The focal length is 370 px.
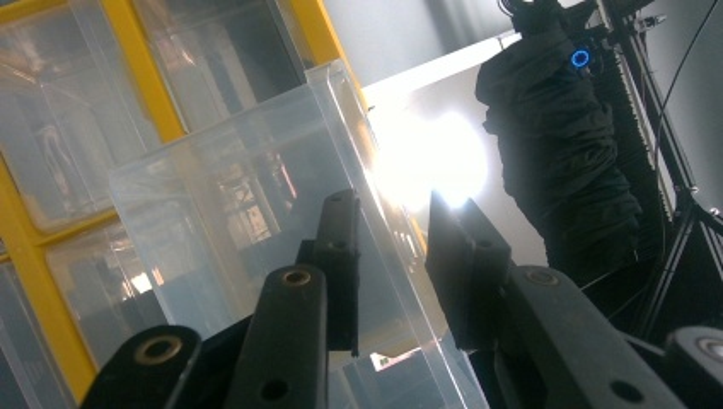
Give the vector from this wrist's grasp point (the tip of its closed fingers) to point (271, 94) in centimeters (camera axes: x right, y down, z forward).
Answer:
(-5.9, -6.9, 9.9)

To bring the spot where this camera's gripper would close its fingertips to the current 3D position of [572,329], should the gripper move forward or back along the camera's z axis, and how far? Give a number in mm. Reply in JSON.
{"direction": "back", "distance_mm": 55}

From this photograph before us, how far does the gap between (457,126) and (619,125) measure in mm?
739

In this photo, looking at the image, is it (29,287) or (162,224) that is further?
(29,287)

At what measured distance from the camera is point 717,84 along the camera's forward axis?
183.9 cm

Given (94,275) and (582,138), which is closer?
(94,275)

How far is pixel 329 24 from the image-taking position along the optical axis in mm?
211

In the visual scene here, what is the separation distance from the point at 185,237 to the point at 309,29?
149 mm

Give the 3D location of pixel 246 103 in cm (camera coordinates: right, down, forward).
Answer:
(-6.5, -5.7, 21.0)

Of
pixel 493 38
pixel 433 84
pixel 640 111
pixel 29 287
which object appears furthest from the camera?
pixel 433 84

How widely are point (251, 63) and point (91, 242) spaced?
0.13 meters

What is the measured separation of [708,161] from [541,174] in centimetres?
111.8

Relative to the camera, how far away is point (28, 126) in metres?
0.20

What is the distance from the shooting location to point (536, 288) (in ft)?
0.22

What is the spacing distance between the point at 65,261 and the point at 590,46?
1642mm

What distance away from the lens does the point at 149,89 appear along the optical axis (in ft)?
0.66

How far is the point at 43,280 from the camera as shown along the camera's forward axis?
195 mm

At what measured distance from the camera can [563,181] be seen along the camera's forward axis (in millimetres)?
1473

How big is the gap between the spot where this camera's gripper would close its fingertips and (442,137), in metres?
1.98

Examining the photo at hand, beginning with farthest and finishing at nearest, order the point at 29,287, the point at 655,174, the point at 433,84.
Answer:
the point at 433,84
the point at 655,174
the point at 29,287

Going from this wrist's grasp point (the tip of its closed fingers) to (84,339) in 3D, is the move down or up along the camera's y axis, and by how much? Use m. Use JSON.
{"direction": "down", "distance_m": 0.068}

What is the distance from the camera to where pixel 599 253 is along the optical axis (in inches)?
58.57

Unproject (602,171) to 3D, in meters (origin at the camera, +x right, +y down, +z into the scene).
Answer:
(0.965, -0.130, 1.466)

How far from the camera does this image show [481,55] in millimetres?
1910

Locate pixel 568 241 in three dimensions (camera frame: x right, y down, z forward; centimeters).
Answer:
(86.0, 15.5, 152.4)

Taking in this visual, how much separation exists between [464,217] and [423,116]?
200.5 centimetres

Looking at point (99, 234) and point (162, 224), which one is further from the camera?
point (99, 234)
